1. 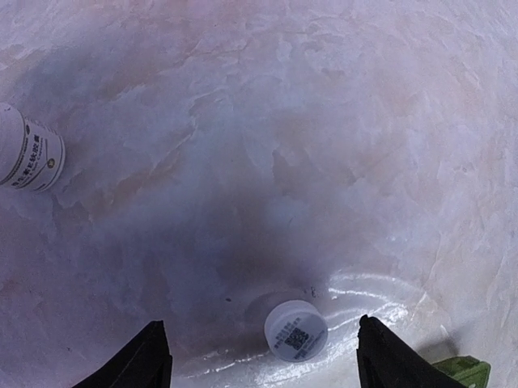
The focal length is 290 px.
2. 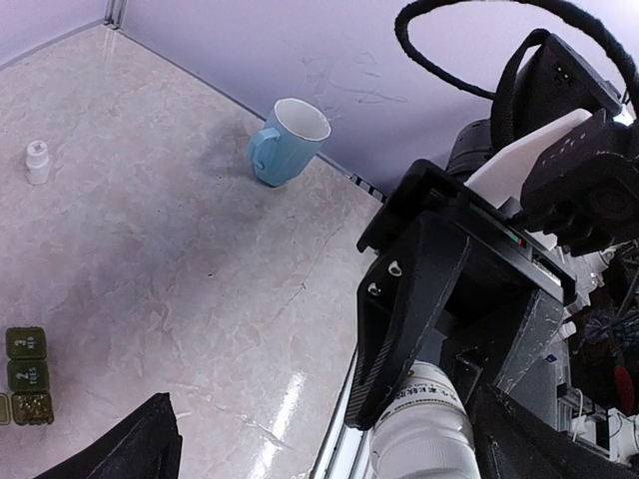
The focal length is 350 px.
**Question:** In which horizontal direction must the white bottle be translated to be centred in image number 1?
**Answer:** right

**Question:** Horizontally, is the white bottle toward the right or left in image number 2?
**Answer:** right

